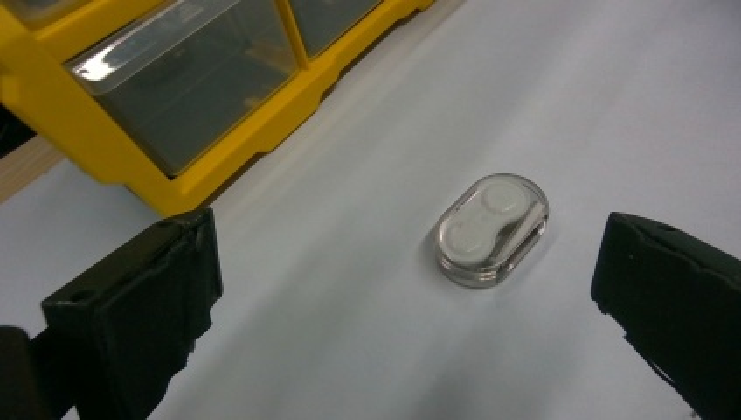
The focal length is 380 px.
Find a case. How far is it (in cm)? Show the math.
Pixel: (493, 230)
Opposite edges: (446, 273), (535, 183)
Apparent span = sqrt((535 - 446)^2 + (273 - 183)^2) = 127 px
Physical span: about 6.5 cm
Distance = focal length * physical span / apparent span = 380 * 6.5 / 127 = 19.4 cm
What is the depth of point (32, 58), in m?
0.143
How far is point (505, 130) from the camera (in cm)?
24.1
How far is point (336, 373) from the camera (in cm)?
17.4
